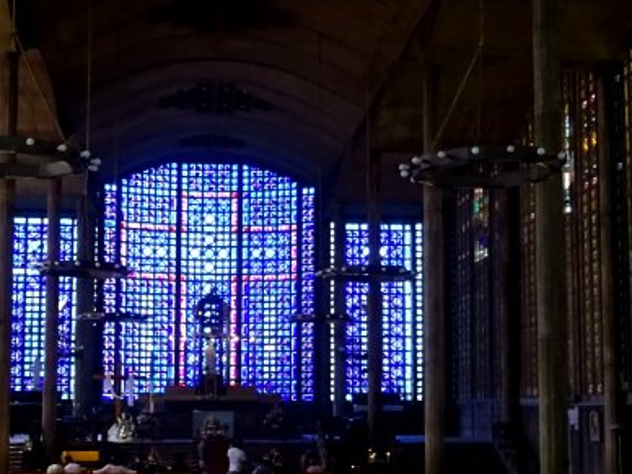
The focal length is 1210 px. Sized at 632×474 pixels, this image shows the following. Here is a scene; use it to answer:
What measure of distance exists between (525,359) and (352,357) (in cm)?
1542

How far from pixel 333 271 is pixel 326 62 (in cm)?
871

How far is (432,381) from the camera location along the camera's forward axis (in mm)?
29893

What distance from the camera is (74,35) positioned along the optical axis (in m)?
32.1

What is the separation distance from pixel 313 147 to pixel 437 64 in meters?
15.8

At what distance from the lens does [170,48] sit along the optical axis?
36.5m

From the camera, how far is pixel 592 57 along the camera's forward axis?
28.3 m

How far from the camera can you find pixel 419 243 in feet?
160

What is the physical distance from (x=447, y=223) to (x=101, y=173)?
14841mm

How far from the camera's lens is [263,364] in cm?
5113

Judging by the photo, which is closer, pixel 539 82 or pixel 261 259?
pixel 539 82

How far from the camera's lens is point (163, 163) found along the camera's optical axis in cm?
5155

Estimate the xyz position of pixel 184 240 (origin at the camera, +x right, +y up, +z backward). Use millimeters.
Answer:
(-5589, -151, -51394)

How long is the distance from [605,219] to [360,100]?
11.4 metres

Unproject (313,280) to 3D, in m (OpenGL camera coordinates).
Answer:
(-0.11, -1.81, -49.29)

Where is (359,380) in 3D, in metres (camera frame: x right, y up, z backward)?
(1.75, -5.83, -48.92)

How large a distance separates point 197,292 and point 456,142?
61.2 feet

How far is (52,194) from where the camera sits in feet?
117

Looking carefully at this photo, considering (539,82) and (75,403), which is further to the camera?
(75,403)

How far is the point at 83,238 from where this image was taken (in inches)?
1621
